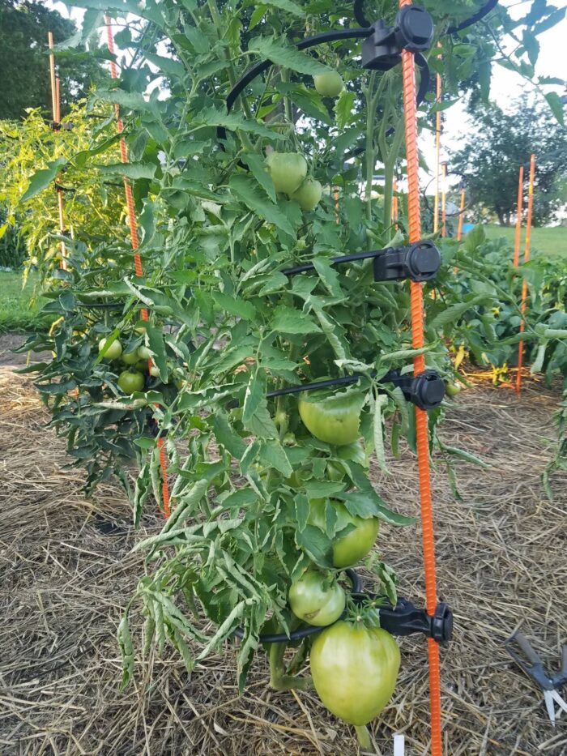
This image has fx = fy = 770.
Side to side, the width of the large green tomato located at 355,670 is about eleven centimetres.
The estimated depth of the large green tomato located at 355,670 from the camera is ninety-nine centimetres.
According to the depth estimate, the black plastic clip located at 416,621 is one hundred four centimetres from the camera.
